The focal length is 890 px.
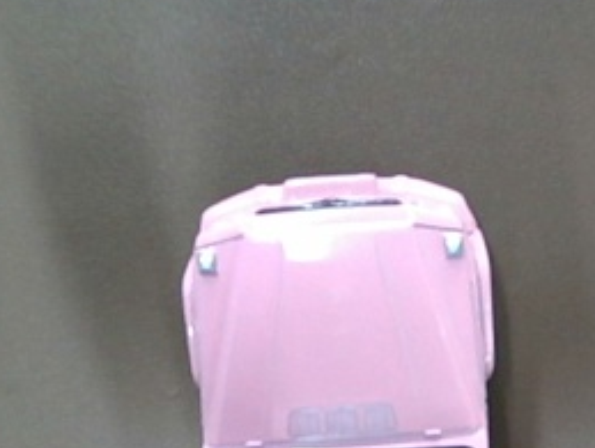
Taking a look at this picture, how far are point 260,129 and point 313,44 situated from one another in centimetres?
1.7

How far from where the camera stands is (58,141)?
167mm

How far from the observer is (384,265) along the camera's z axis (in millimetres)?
148

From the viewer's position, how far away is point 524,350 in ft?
0.532

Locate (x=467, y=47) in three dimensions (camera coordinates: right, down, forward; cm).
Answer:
(3.0, -3.1, 15.6)

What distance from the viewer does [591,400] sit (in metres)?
0.162

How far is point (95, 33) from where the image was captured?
164 mm

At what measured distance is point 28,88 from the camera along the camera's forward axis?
0.166 m

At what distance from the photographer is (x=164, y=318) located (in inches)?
6.66

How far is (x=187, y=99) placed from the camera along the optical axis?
0.536ft

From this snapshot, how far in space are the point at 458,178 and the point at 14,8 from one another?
0.270 feet

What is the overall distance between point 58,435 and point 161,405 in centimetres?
2.1

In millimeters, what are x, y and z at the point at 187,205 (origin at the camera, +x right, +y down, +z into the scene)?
(-19, -3, 166)

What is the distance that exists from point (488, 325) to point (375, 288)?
2.5 centimetres

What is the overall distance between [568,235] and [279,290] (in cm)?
5.4

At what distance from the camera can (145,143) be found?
16.5 centimetres

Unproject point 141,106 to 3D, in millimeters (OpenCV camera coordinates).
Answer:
(-27, -20, 165)

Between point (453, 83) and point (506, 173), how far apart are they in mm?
18
